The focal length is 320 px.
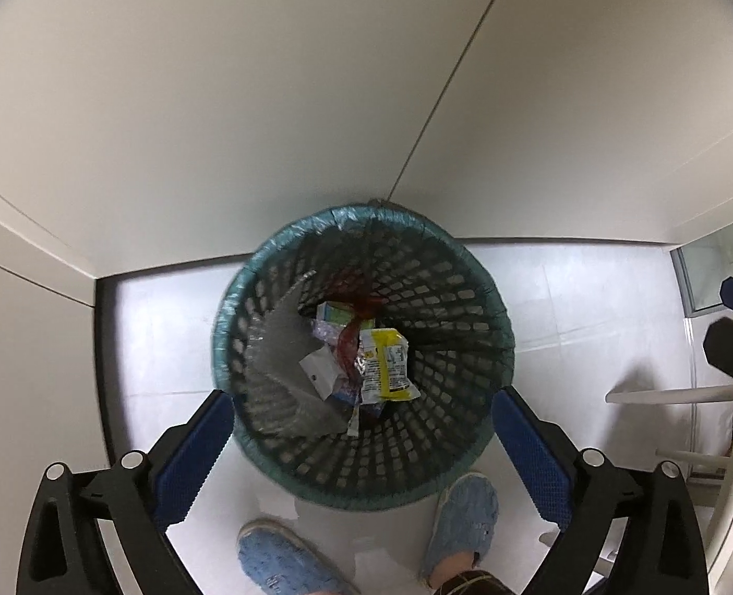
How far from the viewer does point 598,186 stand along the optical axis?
341 mm

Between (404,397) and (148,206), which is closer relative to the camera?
(148,206)

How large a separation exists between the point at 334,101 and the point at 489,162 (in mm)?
177

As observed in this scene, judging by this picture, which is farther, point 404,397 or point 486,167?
point 404,397

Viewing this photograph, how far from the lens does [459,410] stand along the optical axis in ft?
1.072

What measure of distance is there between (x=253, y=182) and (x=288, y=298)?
0.522ft

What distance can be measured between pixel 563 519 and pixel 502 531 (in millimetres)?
664

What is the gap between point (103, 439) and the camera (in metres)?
0.327

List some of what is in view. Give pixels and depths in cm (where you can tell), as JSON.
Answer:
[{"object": "white rack", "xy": [677, 397]}, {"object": "glass panel", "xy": [709, 272]}, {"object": "white wall", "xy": [208, 121], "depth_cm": 18.4}, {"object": "pale tiled floor", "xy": [563, 329], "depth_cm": 61.9}]

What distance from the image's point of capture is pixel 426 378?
0.430 metres

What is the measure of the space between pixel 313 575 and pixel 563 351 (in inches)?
26.06

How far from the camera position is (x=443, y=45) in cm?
15.0

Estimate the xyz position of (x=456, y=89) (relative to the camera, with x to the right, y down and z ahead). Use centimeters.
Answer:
(6.5, -15.0, 19.0)

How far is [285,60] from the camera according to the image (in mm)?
150

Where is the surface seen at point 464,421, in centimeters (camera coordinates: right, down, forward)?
(10.2, 12.9, 30.7)

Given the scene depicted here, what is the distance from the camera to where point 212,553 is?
1.291ft

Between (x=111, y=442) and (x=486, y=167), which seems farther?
(x=111, y=442)

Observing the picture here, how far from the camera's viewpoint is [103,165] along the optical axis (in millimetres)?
181
